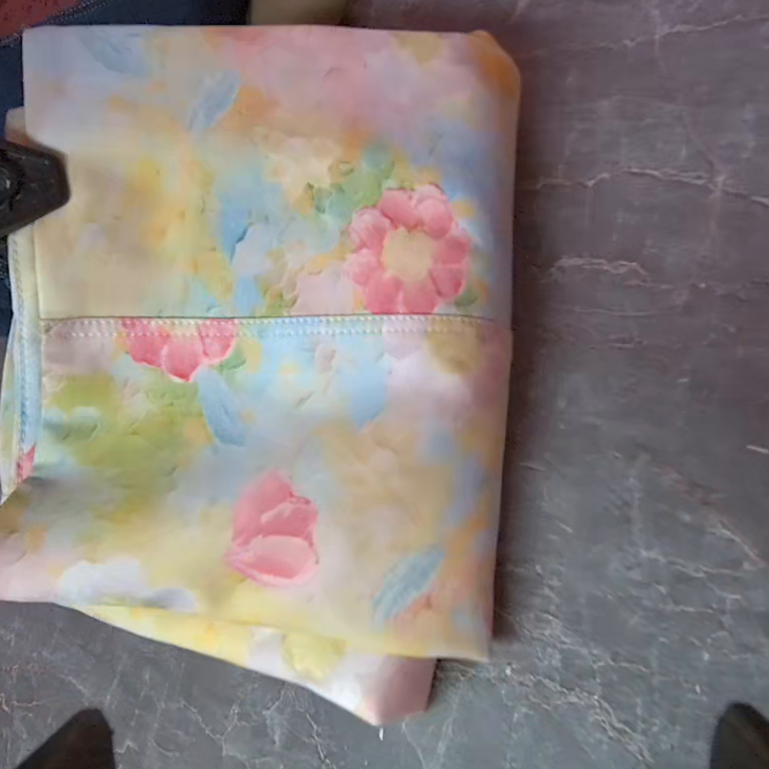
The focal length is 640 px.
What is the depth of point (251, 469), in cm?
23.8
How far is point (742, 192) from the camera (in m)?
0.238
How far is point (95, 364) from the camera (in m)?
0.264
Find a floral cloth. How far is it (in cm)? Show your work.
Location: (257, 379)
Edges: (222, 658), (268, 28)
Size in the image = √((268 − 222)² + (658 − 28)²) = 632 px
Real size ≈ 23.4 cm
Distance = focal length × real size / size in the image = 640 × 23.4 / 632 = 23.7 cm
